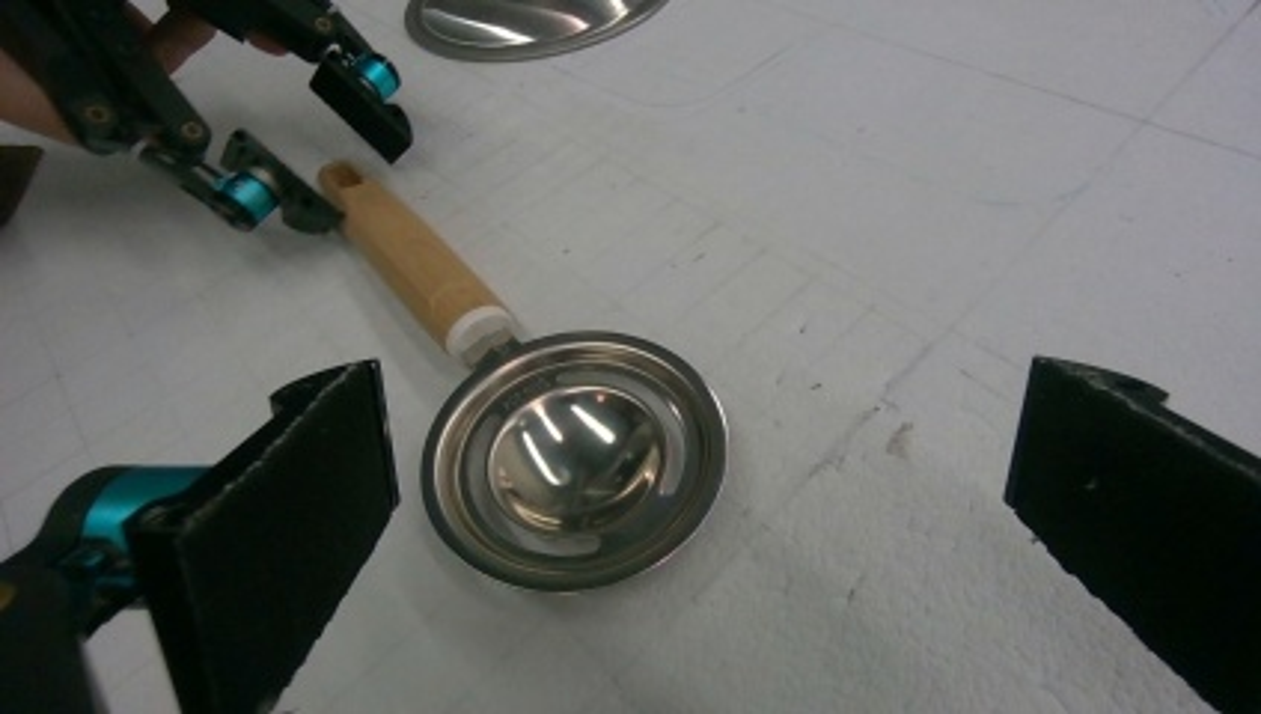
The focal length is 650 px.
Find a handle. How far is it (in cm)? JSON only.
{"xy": [435, 284], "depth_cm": 18.8}
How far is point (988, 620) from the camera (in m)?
0.132
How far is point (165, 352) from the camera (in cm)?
21.1
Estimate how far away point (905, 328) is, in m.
0.180
